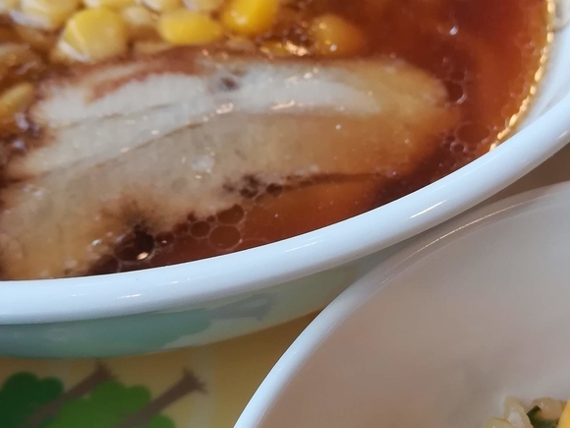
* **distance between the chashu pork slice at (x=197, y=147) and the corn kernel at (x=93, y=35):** 1 inch.
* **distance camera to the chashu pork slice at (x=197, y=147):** 7 inches.
